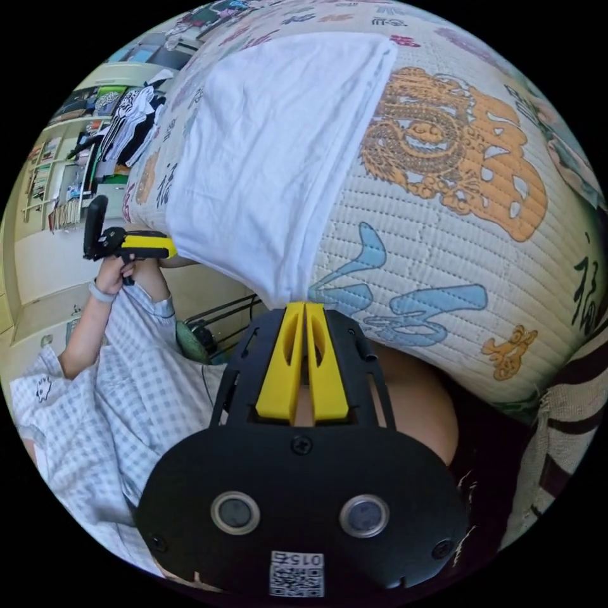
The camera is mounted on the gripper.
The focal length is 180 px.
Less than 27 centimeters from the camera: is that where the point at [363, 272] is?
yes
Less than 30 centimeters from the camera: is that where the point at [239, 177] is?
yes
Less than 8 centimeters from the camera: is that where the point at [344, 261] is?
no
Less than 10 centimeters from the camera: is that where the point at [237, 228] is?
no
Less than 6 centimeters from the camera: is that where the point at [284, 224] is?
no
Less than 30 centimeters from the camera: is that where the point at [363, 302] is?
yes
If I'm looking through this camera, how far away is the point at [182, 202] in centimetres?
~19.9 centimeters
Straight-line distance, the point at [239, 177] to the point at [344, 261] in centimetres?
~13.5 centimeters
